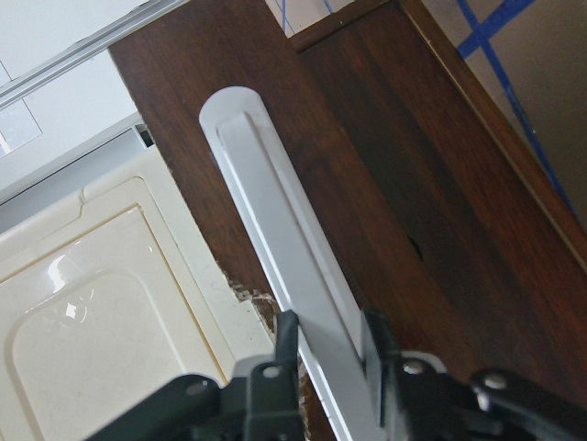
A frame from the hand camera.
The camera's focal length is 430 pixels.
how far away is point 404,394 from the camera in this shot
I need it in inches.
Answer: 3.9
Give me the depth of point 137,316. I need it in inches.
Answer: 11.7
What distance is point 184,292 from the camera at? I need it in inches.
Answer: 11.6
